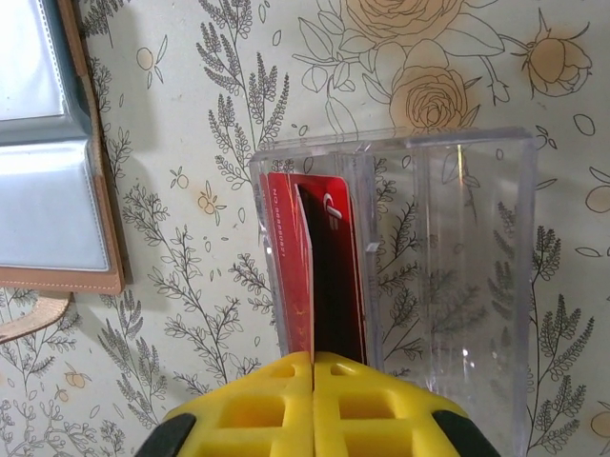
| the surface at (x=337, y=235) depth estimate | 9.6 cm |
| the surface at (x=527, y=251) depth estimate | 13.3 cm |
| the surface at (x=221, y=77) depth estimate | 14.6 cm |
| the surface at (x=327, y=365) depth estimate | 8.2 cm |
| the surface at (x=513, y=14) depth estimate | 11.6 cm |
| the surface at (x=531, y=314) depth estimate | 13.9 cm |
